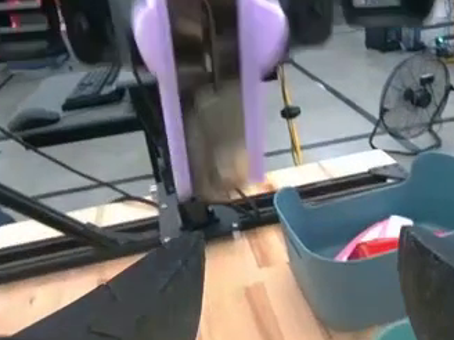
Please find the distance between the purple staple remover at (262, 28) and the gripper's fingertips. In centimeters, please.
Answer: 5.1 centimeters
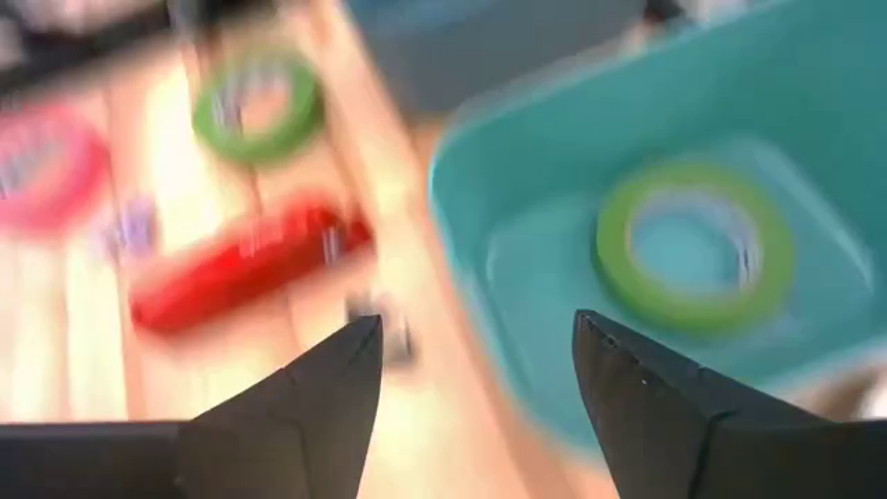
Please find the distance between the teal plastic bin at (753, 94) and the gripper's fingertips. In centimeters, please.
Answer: 30.8 centimeters
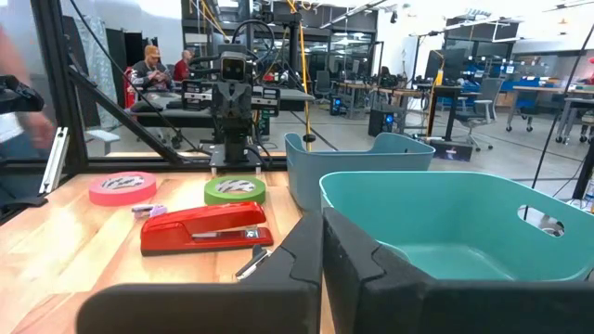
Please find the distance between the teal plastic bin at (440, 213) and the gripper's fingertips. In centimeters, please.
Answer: 40.1 centimeters
